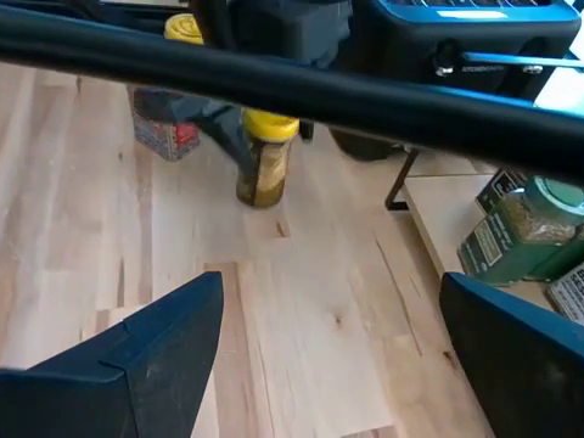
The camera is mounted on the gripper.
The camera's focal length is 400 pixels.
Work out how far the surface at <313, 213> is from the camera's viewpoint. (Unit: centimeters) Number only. 41.7
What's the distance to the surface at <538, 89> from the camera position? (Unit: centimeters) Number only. 44.3
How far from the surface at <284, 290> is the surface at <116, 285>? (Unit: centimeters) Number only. 14.4
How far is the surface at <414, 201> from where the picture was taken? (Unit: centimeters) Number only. 38.9
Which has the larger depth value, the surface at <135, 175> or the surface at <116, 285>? surface at <135, 175>
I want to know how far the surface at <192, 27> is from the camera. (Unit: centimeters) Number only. 40.2
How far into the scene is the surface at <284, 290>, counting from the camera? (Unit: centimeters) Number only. 35.7
